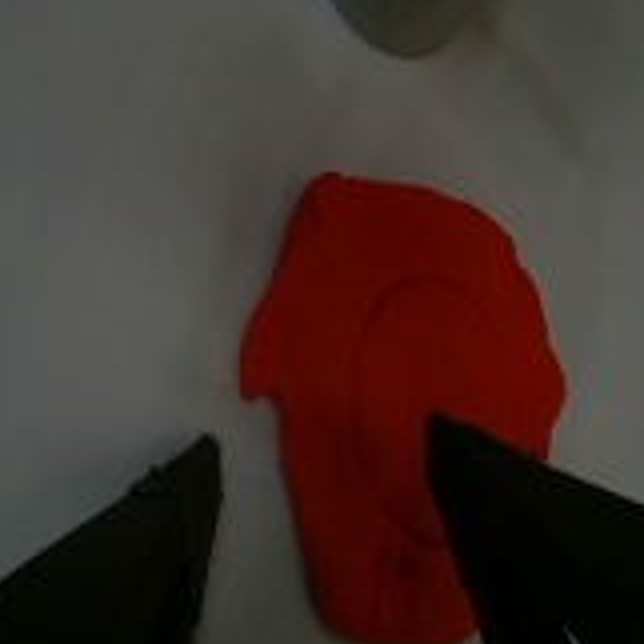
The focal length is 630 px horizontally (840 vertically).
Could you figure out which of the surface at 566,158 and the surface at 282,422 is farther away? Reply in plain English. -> Farther: the surface at 566,158
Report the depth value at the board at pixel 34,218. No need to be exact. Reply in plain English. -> It's roughly 6 inches from the lens.
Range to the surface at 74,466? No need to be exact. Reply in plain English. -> It's about 6 inches away.
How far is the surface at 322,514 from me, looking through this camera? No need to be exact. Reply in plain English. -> About 6 inches.
